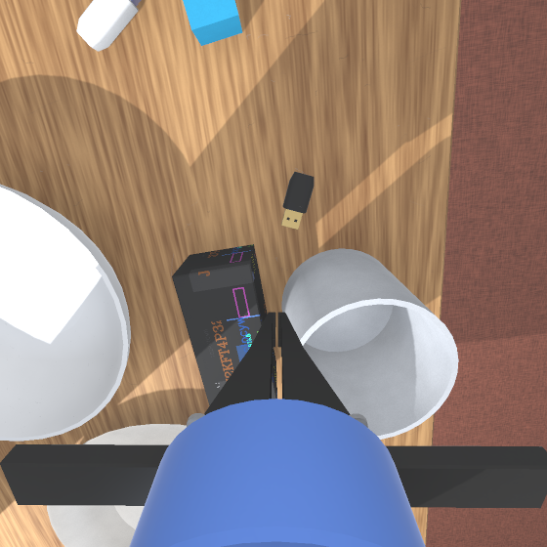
estimated depth of the mug seen at (371, 342) - 25.6 cm.
3D dist the plug seen at (105, 21) to the bowl seen at (55, 322) - 20.5 cm.
greater camera distance (the cube seen at (213, 20), pixel (75, 62)) - Pixel (75, 62).
